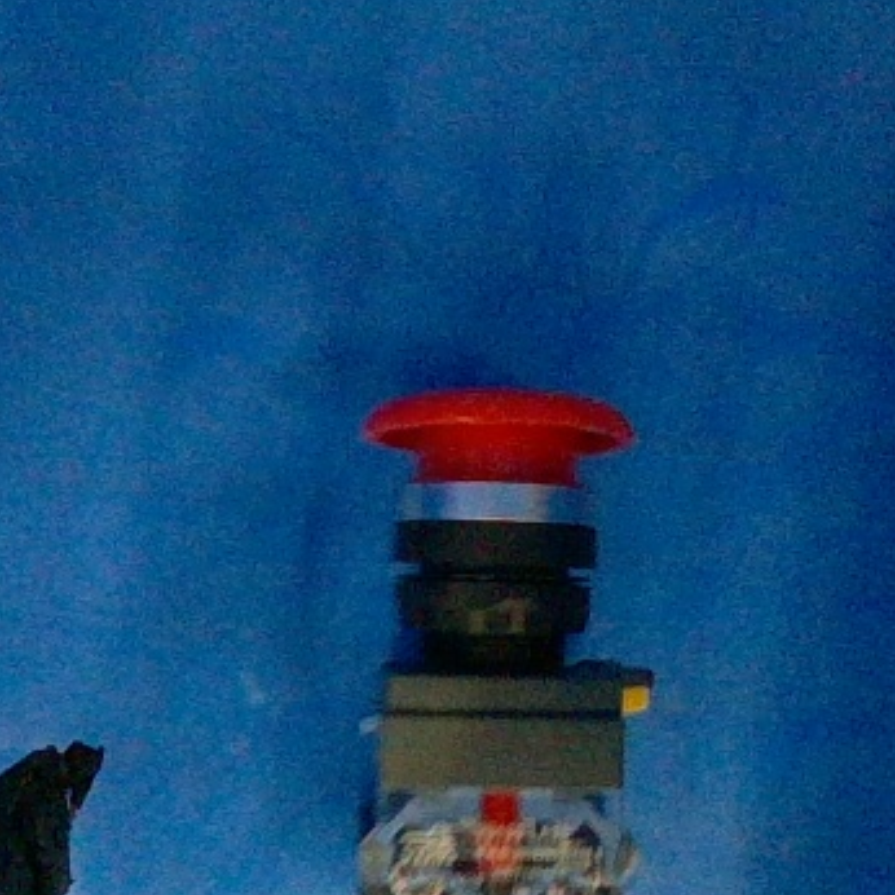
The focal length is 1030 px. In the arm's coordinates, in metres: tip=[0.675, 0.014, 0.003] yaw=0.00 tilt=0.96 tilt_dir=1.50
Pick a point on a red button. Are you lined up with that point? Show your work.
Red button: at (492, 676)
Going straight down, the gripper lands at: (437, 864)
Error right in the image ~ 0.007 m
Error up in the image ~ 0.026 m
Image right, in the arm's axes = (cos(yaw), sin(yaw)) = (cos(0.00), sin(0.00)) = (1.000, 0.000)
Image up, in the arm's axes = (-sin(yaw), cos(yaw)) = (0.000, 1.000)
Move = error right * image right + error up * image up = 0.007 * (1.000, 0.000) + 0.026 * (0.000, 1.000) = (0.007, 0.026) m
New position = tip + move = (0.675, 0.014) + (0.007, 0.026) = (0.682, 0.040) m
Length of the move = sqrt(0.007**2 + 0.026**2) = 0.027 m
Lined up (within 0.02 m)? 0.027 >= 0.02, so no
